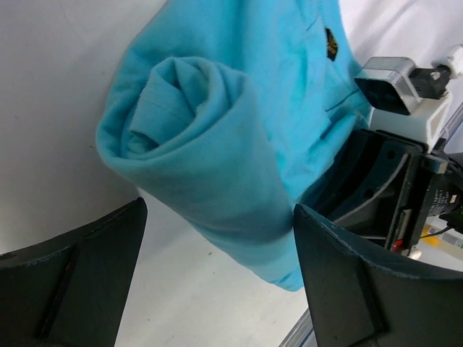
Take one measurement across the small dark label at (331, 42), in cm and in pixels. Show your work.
Real span ≈ 2.0 cm
Edges: (331, 32), (333, 61)
Span in the image = √((333 - 331)² + (61 - 32)²) = 29 px
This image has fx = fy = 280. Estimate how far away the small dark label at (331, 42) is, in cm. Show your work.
Distance from the camera = focal length · real span / span in the image = 280 · 2.0 / 29 = 19.3 cm
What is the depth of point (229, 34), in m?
0.138
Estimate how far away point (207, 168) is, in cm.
10.0
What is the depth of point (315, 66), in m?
0.184
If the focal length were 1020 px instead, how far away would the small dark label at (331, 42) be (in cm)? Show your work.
Distance from the camera = focal length · real span / span in the image = 1020 · 2.0 / 29 = 70.3 cm
